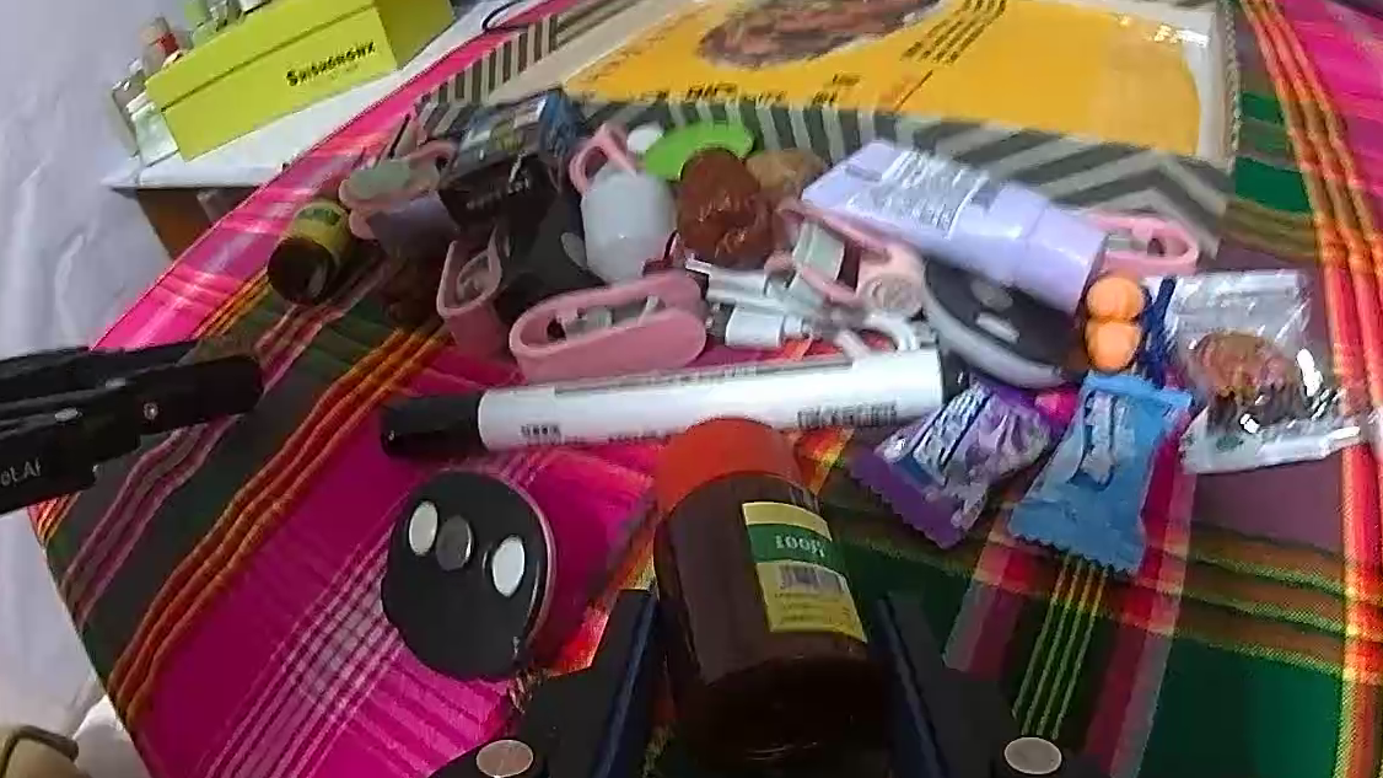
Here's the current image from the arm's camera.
1. Is a finger opening of 0.01 m wide enough for the brown jar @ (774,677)? Return a boolean.
False
2. which direction in depth does the lilac tube travel to get to the brown jar: farther from the camera or closer to it?
Closer.
3. In this photo, would you say the lilac tube is down or up from the brown jar?
Up.
4. Should the lilac tube be slid right or left to be centred horizontally, assuming the camera doesn't move?
Left.
